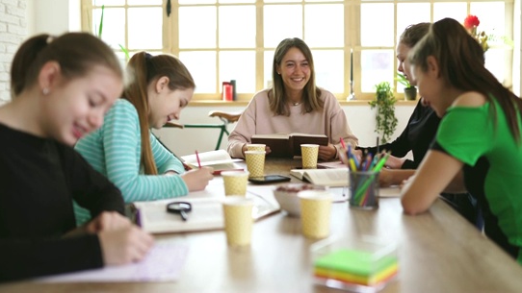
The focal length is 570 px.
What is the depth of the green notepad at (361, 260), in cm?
88.0
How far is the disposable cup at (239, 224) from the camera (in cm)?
112.5
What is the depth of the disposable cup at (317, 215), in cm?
120.2
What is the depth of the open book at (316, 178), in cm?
192.4
